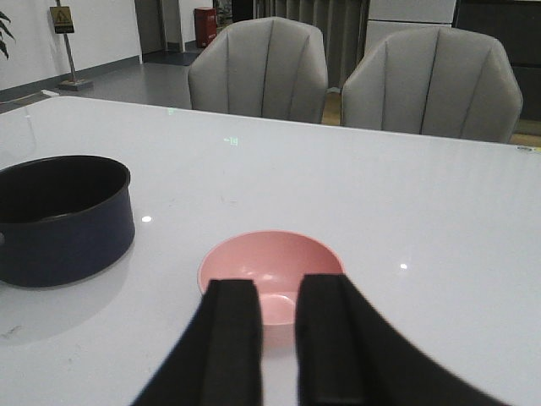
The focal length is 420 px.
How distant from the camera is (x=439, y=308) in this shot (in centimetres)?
42.3

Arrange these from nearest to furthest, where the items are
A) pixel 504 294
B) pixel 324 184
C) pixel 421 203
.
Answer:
pixel 504 294
pixel 421 203
pixel 324 184

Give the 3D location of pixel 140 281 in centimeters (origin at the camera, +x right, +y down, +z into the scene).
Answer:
(-13.9, 9.6, 45.7)

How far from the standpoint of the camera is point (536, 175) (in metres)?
0.70

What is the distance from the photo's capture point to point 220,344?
85mm

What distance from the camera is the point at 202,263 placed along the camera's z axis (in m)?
0.39

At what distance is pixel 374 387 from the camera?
0.238 ft

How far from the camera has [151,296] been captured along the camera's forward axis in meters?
0.44

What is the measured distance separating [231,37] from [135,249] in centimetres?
106.9

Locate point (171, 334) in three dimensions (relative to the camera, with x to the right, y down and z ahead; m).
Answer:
(-0.090, 0.132, 0.390)

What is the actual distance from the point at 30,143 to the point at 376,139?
686 millimetres

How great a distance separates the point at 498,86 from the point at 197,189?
891mm

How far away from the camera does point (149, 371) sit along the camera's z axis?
13.94 inches

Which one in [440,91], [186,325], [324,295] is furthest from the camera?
[440,91]

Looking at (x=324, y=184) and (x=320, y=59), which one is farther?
(x=320, y=59)

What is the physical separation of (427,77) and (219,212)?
92.5cm

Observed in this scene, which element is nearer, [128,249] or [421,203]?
[128,249]

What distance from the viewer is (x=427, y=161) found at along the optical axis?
75.3cm

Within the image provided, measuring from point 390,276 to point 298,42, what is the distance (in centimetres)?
104.9

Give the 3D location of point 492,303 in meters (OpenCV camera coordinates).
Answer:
(0.231, 0.113, 0.432)

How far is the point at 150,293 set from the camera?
17.36 inches

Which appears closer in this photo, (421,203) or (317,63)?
(421,203)

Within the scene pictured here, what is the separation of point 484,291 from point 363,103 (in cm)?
87.0
